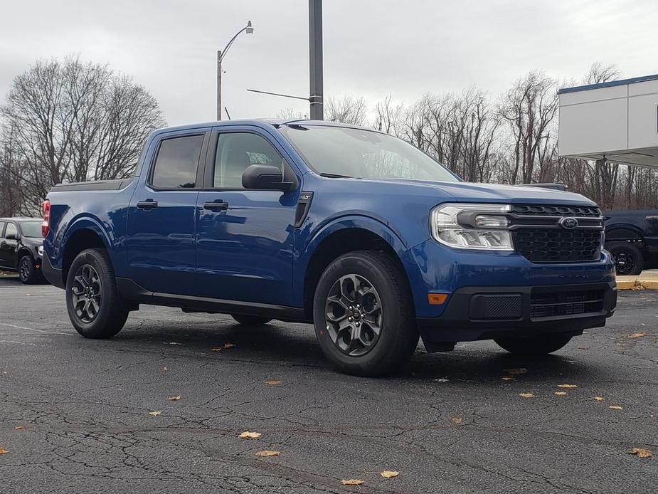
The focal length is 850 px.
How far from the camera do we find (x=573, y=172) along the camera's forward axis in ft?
178

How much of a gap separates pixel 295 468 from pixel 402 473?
0.46 m

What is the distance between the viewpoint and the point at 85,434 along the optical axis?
428cm

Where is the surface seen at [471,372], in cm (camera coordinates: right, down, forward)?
(101, 89, 597)

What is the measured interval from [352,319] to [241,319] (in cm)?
339

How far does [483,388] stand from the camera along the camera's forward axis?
5355 millimetres

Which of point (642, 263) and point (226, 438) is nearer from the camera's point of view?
point (226, 438)

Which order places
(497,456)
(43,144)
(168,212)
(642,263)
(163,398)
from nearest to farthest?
(497,456)
(163,398)
(168,212)
(642,263)
(43,144)

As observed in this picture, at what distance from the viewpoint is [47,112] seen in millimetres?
54594

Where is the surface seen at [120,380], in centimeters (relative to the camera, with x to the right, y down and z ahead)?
(-142, 91, 577)

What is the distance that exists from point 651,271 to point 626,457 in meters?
16.1

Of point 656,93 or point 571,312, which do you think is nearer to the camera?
point 571,312

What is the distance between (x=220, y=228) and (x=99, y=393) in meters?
1.75

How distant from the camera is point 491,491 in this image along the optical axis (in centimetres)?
331

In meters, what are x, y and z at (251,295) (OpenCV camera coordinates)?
(-0.59, 0.37, 6.42)

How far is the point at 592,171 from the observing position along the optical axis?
176 feet

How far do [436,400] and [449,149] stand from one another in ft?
189

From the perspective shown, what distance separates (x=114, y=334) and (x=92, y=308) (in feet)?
1.04

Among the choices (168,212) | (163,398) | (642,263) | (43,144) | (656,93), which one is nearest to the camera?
(163,398)

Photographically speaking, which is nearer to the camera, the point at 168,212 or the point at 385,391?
the point at 385,391

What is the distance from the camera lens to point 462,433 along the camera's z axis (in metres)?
4.20

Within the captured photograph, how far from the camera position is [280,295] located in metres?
6.22

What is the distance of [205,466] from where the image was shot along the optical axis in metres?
3.68
